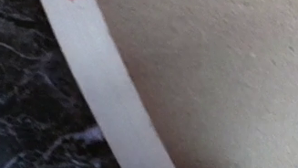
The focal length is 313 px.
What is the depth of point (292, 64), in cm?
11.5
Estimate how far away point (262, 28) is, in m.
0.110
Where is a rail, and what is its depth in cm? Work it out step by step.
Location: (89, 50)
Edge pixels: (82, 93), (128, 72)
Size in the image = √((128 - 82)² + (93 - 72)²) = 51 px
Actual size ≈ 1.5 cm
Distance = focal length · actual size / size in the image = 313 · 1.5 / 51 = 9.2 cm
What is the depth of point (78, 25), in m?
0.088
